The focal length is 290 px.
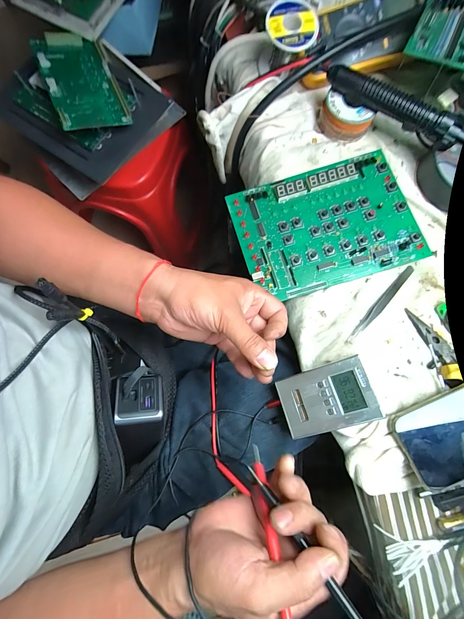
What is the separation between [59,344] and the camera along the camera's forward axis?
27.4cm

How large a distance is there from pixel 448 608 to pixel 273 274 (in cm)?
39.2

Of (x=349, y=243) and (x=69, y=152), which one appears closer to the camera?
(x=349, y=243)

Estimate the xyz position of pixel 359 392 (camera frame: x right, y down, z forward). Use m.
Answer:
(0.135, 0.088, 0.306)

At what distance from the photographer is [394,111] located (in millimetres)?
354

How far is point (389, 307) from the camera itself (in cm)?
34.8

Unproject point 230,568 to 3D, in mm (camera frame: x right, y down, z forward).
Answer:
(-1, 184, 205)

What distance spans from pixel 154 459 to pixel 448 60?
56.0 cm

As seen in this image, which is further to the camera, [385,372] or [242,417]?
[242,417]

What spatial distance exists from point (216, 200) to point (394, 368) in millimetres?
635

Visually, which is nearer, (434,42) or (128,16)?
(434,42)

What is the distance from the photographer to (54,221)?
27.7 centimetres

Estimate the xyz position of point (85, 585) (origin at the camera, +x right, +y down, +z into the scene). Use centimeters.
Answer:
(-12.7, 23.9, 24.9)

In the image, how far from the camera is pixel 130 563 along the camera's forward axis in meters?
0.255

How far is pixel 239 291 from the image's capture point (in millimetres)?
274

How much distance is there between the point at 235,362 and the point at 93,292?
157 mm

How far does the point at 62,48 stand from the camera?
0.512m

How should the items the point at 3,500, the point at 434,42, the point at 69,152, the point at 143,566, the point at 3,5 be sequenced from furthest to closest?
the point at 3,5
the point at 69,152
the point at 434,42
the point at 143,566
the point at 3,500

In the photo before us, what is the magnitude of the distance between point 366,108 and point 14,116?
617 mm

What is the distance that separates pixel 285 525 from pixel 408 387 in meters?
0.207

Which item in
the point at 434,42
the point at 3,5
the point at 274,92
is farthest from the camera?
the point at 3,5

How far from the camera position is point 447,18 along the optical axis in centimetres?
33.7

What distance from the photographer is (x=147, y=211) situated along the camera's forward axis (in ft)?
2.226
